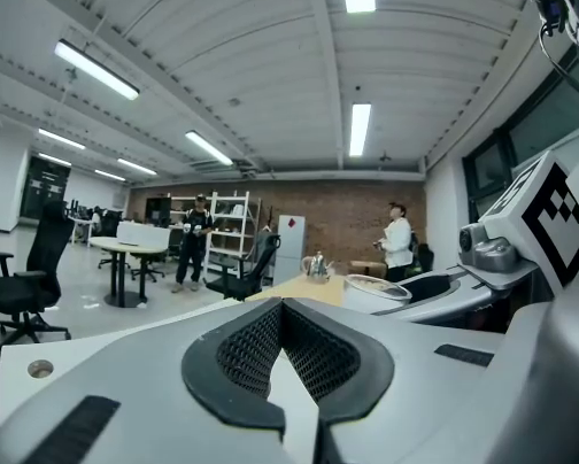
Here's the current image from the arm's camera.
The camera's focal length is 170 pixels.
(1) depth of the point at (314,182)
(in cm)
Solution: Approximately 393.5 cm.
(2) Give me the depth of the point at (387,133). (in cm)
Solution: Approximately 241.3 cm.
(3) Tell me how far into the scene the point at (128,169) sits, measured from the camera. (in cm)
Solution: 396.5 cm or so.
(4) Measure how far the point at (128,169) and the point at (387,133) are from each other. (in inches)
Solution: It's about 272.5 in.
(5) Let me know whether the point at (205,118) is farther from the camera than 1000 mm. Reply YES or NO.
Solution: YES.
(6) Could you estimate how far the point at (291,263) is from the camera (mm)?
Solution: The point at (291,263) sits about 3342 mm away.
